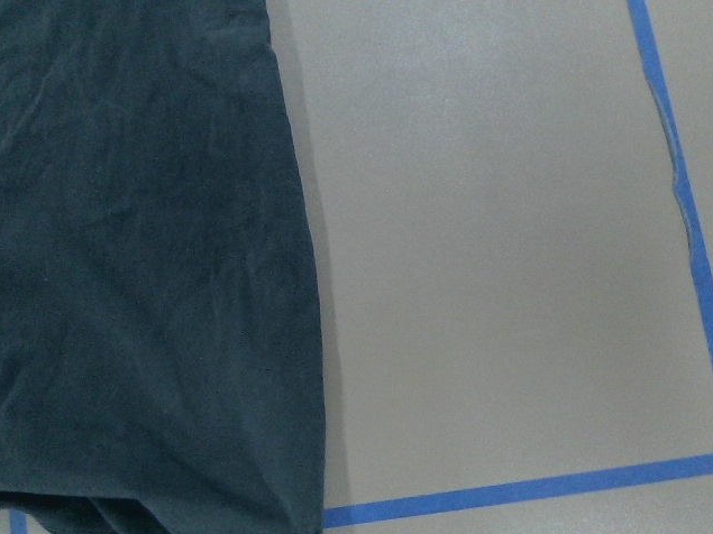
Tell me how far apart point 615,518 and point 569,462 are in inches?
1.38

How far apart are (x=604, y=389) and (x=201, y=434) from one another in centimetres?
21.6

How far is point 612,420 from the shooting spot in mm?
268

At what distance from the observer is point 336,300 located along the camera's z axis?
289 millimetres

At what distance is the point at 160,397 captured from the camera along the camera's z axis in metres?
0.289

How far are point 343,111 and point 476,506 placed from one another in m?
0.228

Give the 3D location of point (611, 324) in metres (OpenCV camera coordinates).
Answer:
(0.134, 0.030, 0.273)

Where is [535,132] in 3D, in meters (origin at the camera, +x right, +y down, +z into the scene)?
(0.099, -0.074, 0.287)

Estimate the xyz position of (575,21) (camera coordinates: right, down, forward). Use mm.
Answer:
(123, -138, 291)

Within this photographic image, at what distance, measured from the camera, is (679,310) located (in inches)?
10.63

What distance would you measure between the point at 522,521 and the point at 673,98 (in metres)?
0.240

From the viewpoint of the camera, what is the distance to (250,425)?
11.03 inches

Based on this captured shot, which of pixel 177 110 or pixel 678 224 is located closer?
pixel 678 224

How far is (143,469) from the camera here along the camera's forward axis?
280 millimetres

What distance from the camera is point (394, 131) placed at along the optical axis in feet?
0.967

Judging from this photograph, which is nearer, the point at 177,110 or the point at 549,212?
the point at 549,212

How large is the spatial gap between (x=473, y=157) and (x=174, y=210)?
173 millimetres

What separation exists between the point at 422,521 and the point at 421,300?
116 millimetres

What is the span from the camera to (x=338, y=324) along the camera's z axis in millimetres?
287

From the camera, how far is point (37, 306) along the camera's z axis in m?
0.302
